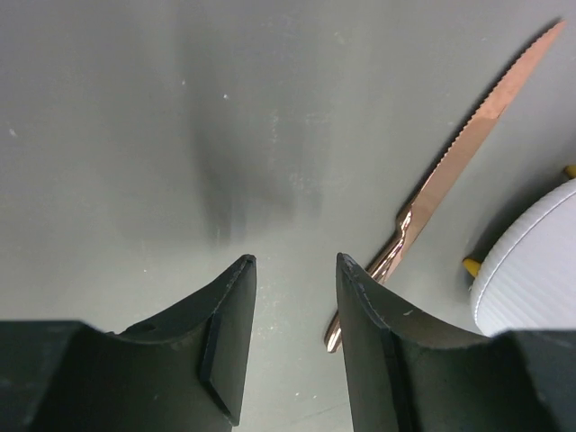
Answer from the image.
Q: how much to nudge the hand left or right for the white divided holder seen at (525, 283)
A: 0.131 m right.
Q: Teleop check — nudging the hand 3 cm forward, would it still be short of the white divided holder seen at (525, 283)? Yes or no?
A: no
